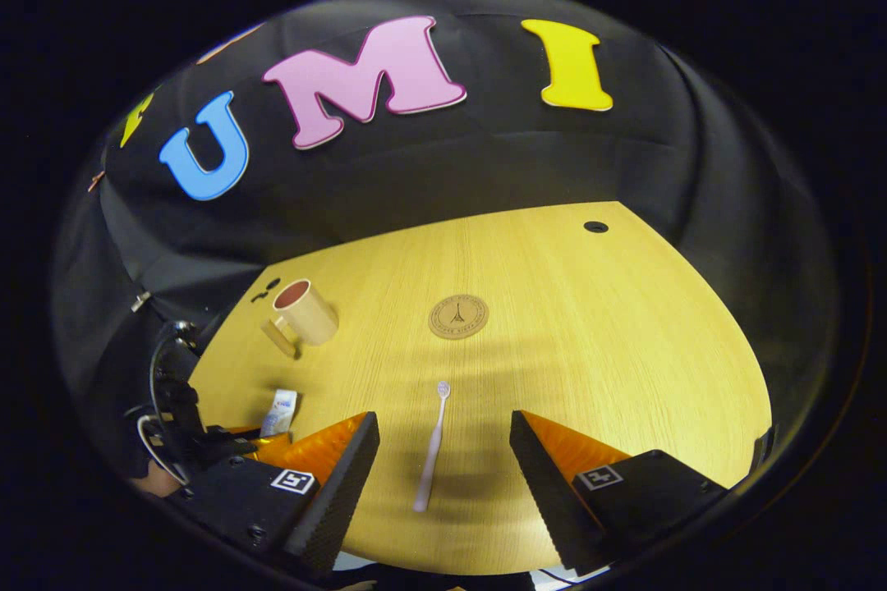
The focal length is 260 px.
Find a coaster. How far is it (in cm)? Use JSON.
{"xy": [457, 316], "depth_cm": 39.0}
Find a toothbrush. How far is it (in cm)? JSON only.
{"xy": [433, 447], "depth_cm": 24.4}
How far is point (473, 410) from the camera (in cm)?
27.1
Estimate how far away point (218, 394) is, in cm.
36.2
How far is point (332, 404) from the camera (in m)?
0.316
